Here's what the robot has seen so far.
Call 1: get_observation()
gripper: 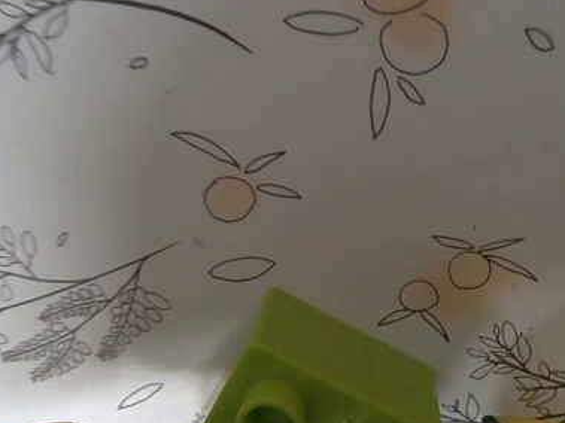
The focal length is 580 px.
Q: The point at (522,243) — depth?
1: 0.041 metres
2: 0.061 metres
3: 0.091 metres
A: 3
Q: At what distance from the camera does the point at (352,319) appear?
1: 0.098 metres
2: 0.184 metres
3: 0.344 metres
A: 1
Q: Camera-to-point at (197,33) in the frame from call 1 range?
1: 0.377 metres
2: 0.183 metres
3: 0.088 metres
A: 3
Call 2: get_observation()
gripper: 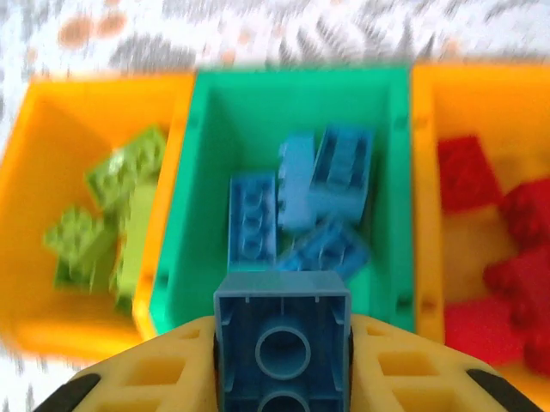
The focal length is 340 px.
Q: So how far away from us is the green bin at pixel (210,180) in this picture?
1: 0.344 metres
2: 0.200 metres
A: 2
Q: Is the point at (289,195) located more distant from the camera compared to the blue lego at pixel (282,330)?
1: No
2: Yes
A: 2
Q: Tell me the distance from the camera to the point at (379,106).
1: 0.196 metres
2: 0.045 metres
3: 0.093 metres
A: 1
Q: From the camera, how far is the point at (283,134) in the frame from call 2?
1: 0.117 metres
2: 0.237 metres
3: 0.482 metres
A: 2
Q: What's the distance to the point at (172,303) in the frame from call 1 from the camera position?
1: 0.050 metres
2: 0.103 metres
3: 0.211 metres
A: 2
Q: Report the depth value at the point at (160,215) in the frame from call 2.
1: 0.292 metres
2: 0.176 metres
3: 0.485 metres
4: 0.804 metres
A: 2
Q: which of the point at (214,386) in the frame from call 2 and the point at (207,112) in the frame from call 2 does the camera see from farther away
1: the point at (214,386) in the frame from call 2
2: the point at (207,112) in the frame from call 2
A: 2
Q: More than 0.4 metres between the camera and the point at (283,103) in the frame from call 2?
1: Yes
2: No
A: 2
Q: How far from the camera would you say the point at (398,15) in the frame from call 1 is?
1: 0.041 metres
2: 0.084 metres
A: 2
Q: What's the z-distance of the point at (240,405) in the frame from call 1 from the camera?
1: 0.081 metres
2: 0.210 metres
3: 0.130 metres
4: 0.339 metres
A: 1
